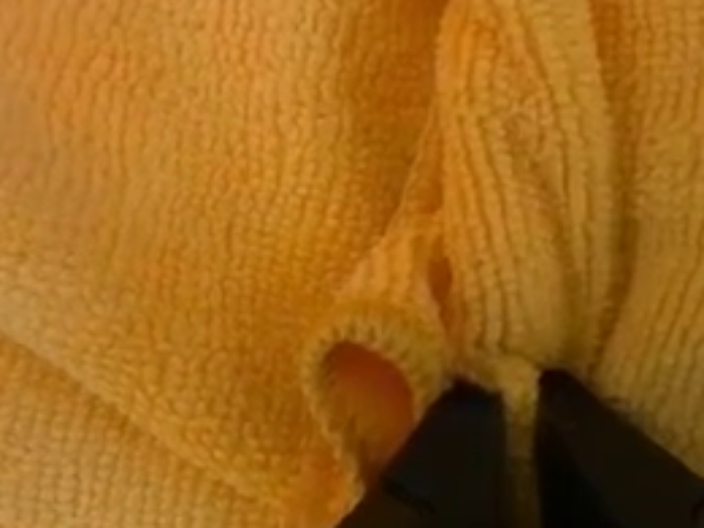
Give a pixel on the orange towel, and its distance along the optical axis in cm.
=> (369,134), 11 cm
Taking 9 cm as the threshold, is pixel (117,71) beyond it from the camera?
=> yes
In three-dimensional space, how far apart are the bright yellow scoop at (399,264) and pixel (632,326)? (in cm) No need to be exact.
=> This photo doesn't show any bright yellow scoop.
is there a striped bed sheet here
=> no
